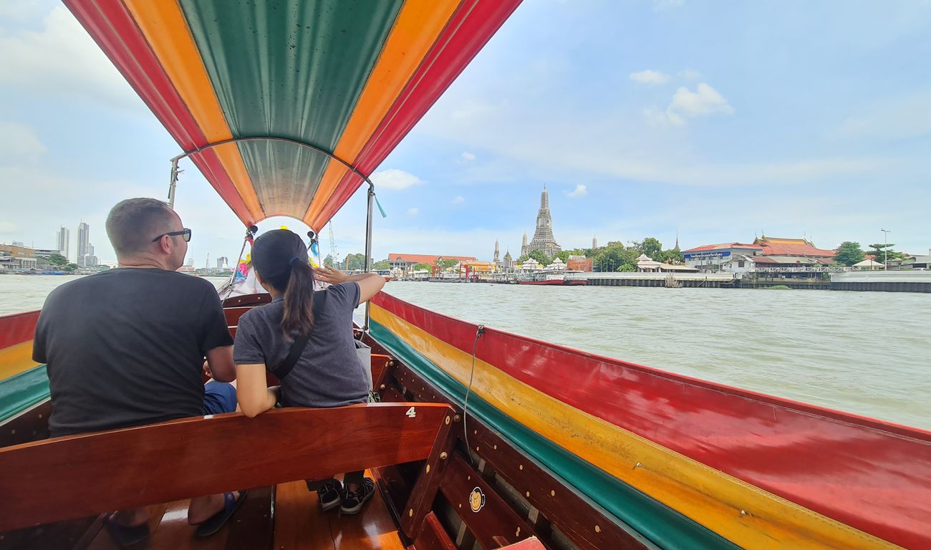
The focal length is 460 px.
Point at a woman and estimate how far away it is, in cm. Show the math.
Position in the image: (319, 344)
Edge pixels: (280, 229), (341, 511)
Size in pixels = √((341 − 280)² + (511 − 229)²) = 289 px
Physical size ≈ 101.9 cm
Distance = focal length × physical size / size in pixels = 460 × 101.9 / 289 = 162.2 cm
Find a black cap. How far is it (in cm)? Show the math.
Position in the image: (278, 256)
Edge pixels: (267, 281), (288, 230)
Size in pixels = √((288 − 267)² + (281 − 230)²) = 55 px
Physical size ≈ 19.2 cm
Distance = focal length × physical size / size in pixels = 460 × 19.2 / 55 = 160.6 cm
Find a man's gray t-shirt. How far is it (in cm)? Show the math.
Position in the image: (127, 348)
Edge pixels: (49, 384), (220, 305)
Size in pixels = √((220 − 49)² + (384 − 305)²) = 188 px
Physical size ≈ 60.4 cm
Distance = focal length × physical size / size in pixels = 460 × 60.4 / 188 = 147.8 cm
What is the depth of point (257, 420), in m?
1.54
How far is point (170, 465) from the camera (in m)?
1.46
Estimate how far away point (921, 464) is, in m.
0.95
